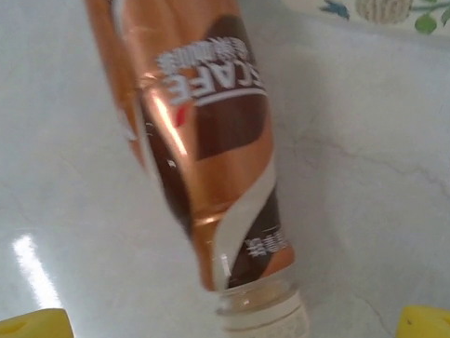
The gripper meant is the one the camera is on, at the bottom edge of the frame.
Question: Give me the side offset to the white cap at (x=270, y=332), measured from the fingertips.
Answer: Roughly 1.3 cm right for the white cap at (x=270, y=332).

Question: Along the approach direction, how far must the gripper still advance to reach the white cap at (x=270, y=332)?
Answer: Looks like 2.2 cm.

